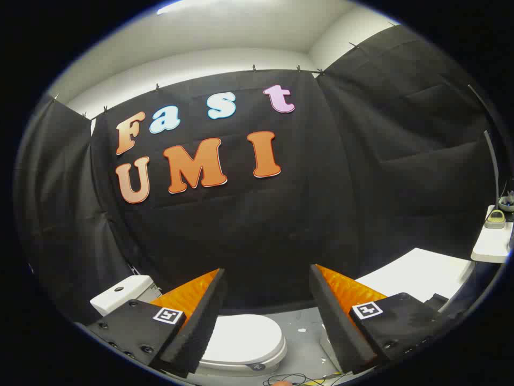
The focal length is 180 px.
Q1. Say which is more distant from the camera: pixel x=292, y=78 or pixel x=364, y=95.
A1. pixel x=292, y=78

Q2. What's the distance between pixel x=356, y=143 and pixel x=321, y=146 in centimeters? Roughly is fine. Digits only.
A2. 25

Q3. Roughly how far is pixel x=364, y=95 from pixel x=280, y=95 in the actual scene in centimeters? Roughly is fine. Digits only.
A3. 67

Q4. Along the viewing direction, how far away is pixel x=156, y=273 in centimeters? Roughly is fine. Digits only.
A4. 107

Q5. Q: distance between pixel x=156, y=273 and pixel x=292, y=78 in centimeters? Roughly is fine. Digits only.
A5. 216

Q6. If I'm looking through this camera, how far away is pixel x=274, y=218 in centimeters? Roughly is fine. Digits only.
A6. 107

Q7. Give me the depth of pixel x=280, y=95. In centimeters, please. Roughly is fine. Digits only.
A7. 116

